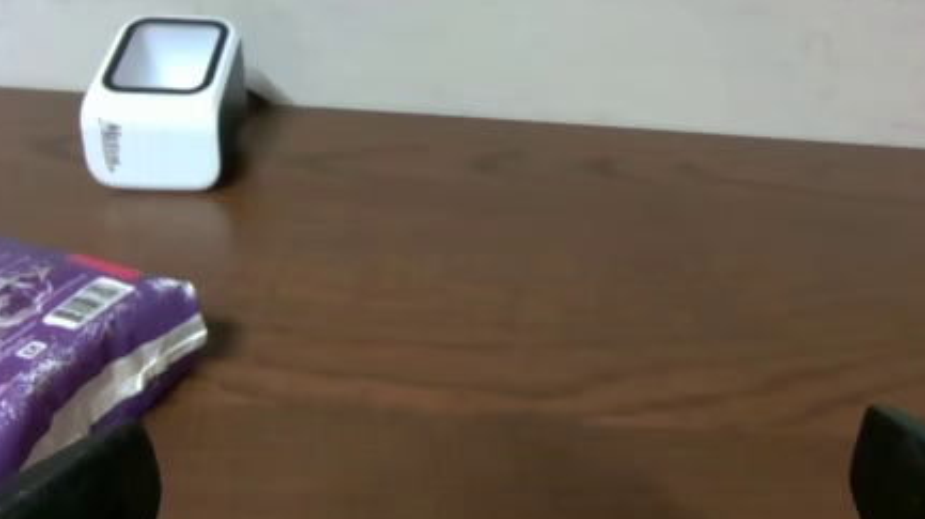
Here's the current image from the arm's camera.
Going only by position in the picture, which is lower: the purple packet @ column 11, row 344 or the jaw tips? the jaw tips
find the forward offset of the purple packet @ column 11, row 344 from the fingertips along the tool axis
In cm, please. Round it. 14 cm
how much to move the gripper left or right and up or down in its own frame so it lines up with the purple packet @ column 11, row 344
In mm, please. 179 mm to the left and 75 mm down
